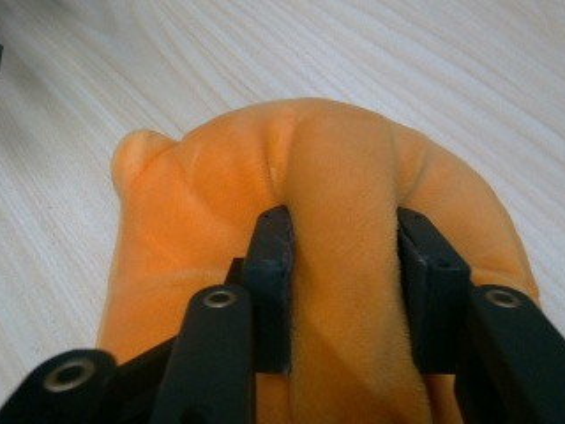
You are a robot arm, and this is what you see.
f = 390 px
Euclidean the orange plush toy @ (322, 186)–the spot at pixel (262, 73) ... 13.7 cm.
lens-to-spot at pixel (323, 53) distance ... 21.4 cm.
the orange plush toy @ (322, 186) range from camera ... 9.8 cm.
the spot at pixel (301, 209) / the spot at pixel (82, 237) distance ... 14.0 cm.
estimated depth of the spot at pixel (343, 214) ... 9.2 cm.
